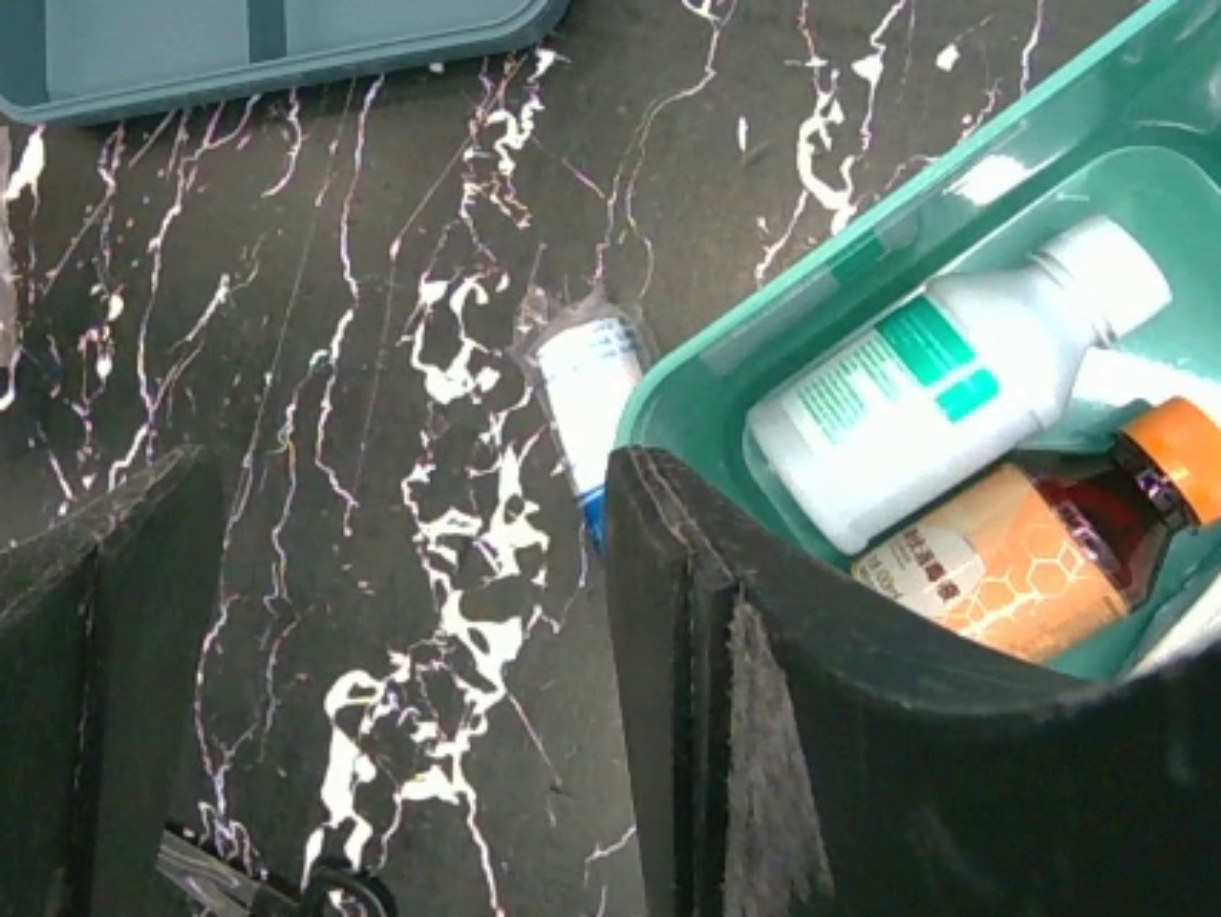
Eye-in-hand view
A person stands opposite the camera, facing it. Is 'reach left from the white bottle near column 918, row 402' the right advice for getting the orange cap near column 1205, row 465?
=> yes
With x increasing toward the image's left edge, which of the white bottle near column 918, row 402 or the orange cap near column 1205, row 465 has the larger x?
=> the white bottle
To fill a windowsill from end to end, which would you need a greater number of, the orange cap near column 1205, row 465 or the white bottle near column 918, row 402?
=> the orange cap
